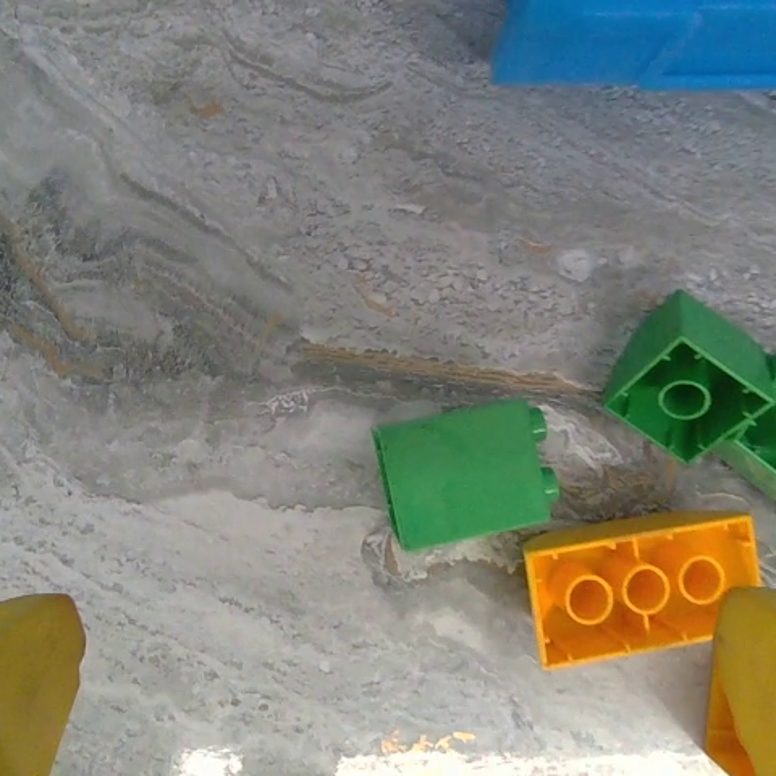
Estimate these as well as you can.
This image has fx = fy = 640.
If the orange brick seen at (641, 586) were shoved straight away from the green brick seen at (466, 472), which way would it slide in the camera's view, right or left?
Right.
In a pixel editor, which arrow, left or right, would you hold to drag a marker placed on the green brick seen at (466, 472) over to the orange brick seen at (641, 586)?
Right.
